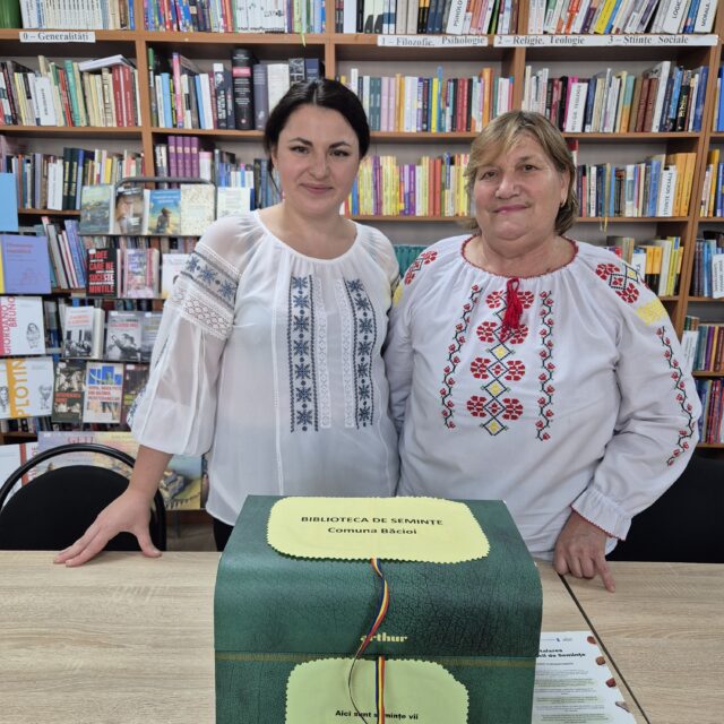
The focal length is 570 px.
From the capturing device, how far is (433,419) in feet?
4.23

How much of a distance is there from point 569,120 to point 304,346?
7.91 feet

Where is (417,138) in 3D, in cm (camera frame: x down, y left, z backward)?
(-123, -31, -314)

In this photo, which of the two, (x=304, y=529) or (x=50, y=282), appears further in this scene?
(x=50, y=282)

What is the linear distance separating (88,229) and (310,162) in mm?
1712

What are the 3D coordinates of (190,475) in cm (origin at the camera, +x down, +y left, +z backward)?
(57, 85, -284)

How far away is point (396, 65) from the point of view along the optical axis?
318cm

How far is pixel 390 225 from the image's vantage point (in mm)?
3348

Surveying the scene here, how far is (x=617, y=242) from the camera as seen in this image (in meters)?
3.16

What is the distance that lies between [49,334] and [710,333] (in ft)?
12.2

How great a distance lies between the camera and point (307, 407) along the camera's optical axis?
131 centimetres

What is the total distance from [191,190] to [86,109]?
3.32 feet

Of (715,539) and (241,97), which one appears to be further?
(241,97)

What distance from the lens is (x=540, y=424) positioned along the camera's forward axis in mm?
1221

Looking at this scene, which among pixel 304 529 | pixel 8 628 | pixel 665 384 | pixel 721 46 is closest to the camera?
pixel 304 529

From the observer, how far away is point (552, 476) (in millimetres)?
1227

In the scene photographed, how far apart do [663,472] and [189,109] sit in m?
2.81

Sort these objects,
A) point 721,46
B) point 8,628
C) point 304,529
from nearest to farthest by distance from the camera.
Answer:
point 304,529, point 8,628, point 721,46

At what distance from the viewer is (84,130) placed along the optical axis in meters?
2.97

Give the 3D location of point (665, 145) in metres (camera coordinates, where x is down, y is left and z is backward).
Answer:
(-1.22, -1.71, -3.21)

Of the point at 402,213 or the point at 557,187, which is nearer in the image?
the point at 557,187

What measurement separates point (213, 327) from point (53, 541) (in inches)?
27.8

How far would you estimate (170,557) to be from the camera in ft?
3.67
